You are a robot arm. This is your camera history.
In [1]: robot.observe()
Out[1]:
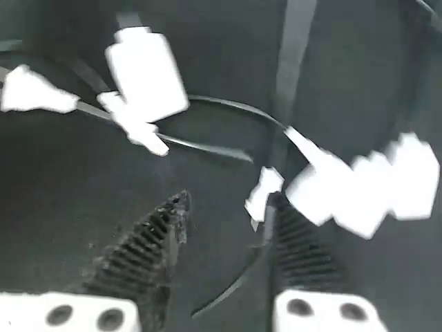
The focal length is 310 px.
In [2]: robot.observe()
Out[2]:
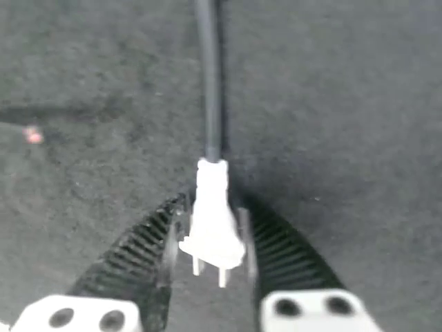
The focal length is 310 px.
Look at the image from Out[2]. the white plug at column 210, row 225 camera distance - 11.1 cm
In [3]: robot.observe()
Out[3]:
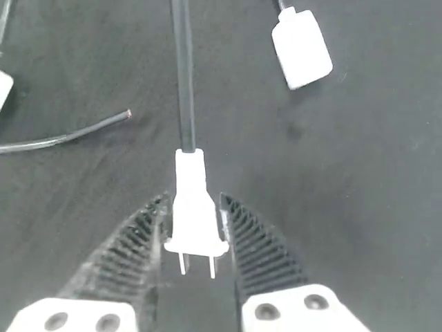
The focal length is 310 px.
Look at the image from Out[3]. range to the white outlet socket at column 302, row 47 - 24.2 cm
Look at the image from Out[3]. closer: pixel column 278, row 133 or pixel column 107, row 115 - pixel column 107, row 115
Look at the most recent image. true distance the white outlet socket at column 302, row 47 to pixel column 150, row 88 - 12.0 cm
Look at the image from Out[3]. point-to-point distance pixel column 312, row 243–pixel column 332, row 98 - 12.5 cm
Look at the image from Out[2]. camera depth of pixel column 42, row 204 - 13.8 cm
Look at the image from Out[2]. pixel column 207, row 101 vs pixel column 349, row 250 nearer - pixel column 207, row 101
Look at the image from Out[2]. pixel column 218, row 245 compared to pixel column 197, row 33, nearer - pixel column 197, row 33
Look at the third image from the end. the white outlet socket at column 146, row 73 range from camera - 21.0 cm
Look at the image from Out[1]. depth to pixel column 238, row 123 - 23.1 cm
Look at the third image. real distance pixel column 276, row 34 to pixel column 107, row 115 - 14.4 cm
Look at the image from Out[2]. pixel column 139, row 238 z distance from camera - 10.1 cm
